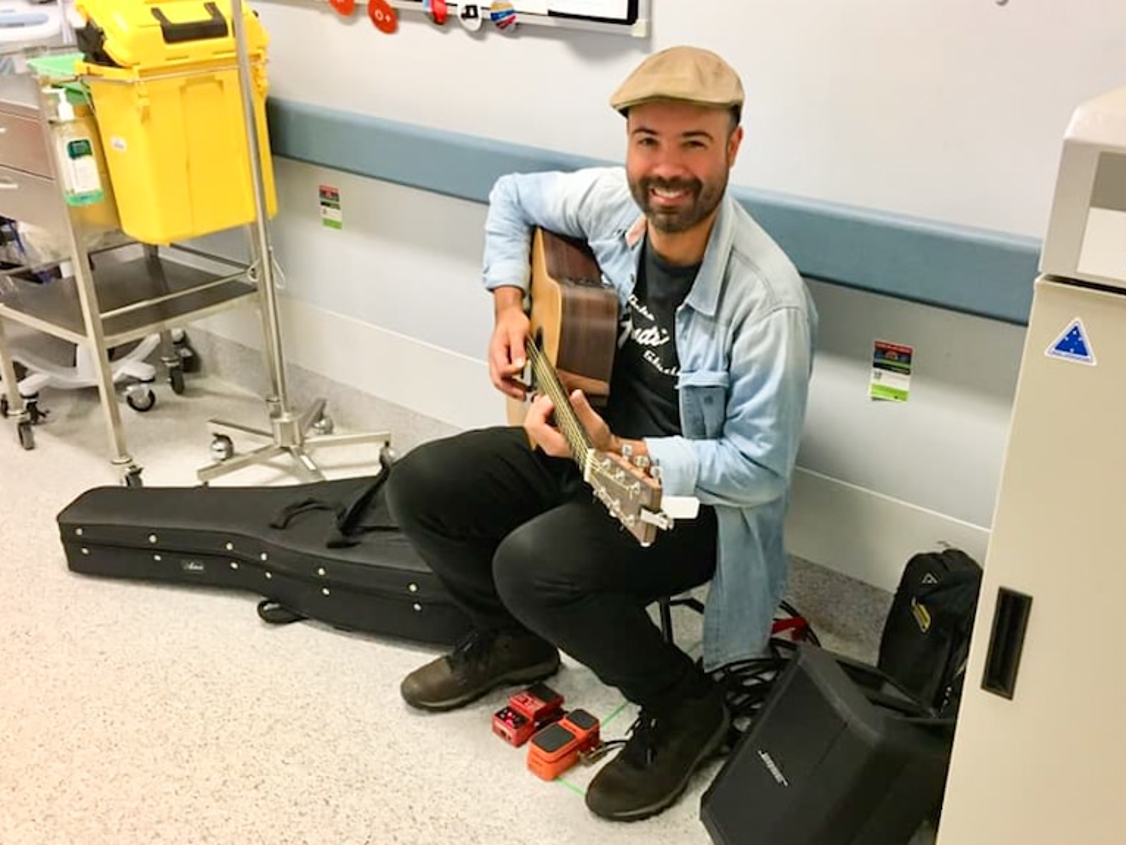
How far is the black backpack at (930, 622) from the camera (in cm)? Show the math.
Edges: (960, 550), (930, 712)
True span ≈ 27.7 cm
Span in pixels = sqrt((960 - 930)^2 + (712 - 550)^2) = 165 px
Focal length ≈ 1080 px
Depth = focal length * true span / span in pixels = 1080 * 27.7 / 165 = 181.3 cm
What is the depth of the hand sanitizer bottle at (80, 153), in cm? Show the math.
Edges: (70, 85), (87, 206)
True span ≈ 26.4 cm
Span in pixels = sqrt((87 - 70)^2 + (206 - 85)^2) = 122 px
Depth = focal length * true span / span in pixels = 1080 * 26.4 / 122 = 233.7 cm
